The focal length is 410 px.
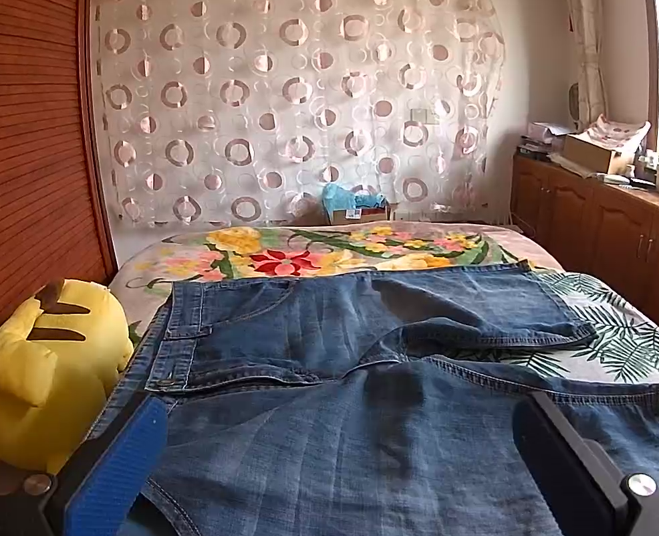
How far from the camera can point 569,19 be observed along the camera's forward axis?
1.746m

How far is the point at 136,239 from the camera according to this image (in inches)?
79.74

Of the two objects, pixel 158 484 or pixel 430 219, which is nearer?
pixel 158 484

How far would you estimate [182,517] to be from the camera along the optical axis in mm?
210

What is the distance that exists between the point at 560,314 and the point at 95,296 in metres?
0.719

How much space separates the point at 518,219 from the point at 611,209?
725 mm

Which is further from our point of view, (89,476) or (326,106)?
(326,106)

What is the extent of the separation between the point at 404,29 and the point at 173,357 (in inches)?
76.57

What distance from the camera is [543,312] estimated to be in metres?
0.460

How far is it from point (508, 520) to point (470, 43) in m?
2.158

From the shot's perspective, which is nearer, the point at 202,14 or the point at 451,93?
the point at 202,14

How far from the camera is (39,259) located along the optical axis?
0.792 meters

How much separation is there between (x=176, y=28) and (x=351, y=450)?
2.055 metres

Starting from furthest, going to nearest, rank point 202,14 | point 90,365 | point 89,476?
point 202,14
point 90,365
point 89,476

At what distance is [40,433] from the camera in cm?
42.8

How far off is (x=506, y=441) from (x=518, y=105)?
2.185m

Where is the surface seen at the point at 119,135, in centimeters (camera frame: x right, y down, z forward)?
(-106.2, -67.7, 183.2)

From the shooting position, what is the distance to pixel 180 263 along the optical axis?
3.724 ft

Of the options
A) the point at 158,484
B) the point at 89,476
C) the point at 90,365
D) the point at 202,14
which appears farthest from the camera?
the point at 202,14

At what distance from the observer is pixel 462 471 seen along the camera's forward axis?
0.257 m

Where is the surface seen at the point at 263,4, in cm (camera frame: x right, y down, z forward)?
(-31.8, -126.2, 167.8)

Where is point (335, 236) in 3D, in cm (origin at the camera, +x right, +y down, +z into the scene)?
(2.1, -10.5, 138.6)

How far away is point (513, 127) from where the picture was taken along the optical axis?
2.025 m
